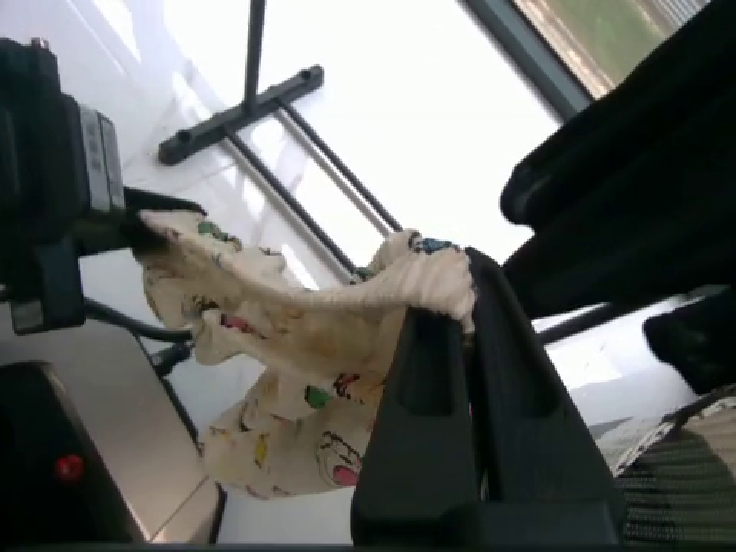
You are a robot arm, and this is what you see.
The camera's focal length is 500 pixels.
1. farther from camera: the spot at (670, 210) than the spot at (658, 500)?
nope
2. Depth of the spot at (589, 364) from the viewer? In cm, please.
118.0
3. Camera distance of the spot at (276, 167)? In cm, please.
102.9
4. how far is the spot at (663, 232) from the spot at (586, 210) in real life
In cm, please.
12.4
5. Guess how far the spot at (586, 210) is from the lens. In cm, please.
72.7
